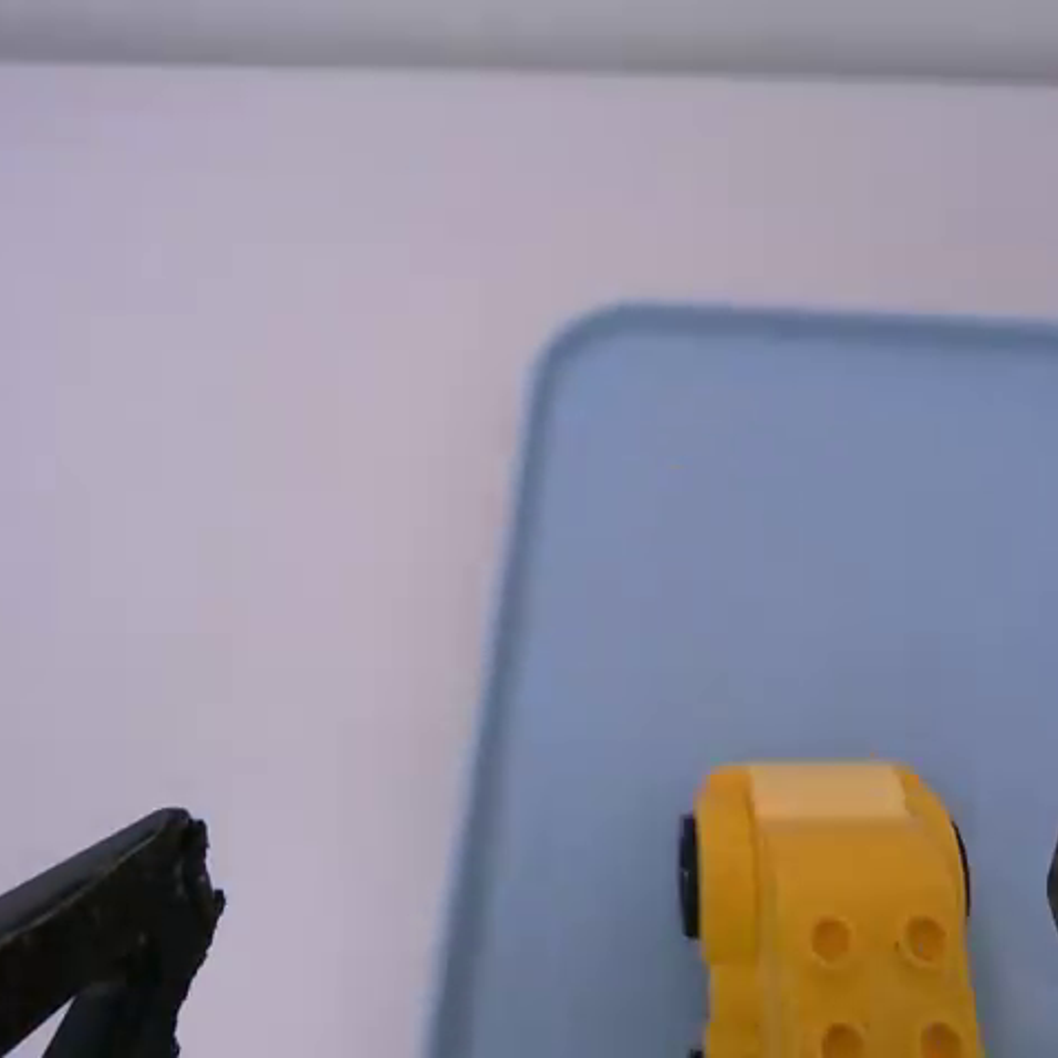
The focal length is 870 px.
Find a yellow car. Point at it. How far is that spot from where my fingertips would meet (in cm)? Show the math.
Where the fingertips would meet: at (631, 855), depth: about 9.5 cm
Yellow car: at (831, 904), depth: about 15.5 cm
Forward = object depth - fingertip depth = 15.5 - 9.5 = 6.0 cm
Right of the fingertips: about 3.6 cm
Down from the fingertips: about 3.1 cm
Total distance = sqrt(forward^2 + right^2 + down^2) = sqrt(6.0^2 + 3.6^2 + 3.1^2) = 7.7 cm
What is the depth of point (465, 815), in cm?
22.1
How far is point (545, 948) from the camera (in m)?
0.205
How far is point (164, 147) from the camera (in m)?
0.347
